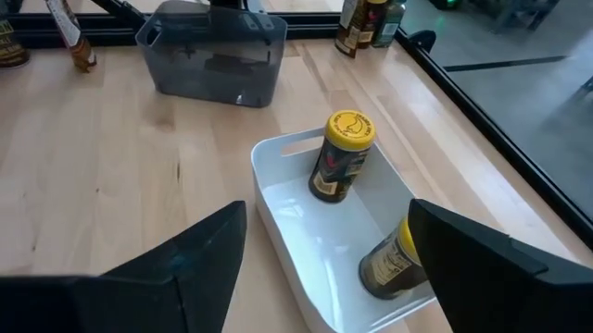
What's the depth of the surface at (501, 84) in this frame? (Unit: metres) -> 2.292 m
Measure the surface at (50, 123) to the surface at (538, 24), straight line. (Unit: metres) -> 4.272 m
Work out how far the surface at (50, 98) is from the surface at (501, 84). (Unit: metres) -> 2.748 m
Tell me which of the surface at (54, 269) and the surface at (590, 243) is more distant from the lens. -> the surface at (590, 243)
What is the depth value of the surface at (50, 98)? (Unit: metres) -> 0.413 m
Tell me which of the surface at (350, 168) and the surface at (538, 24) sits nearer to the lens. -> the surface at (350, 168)
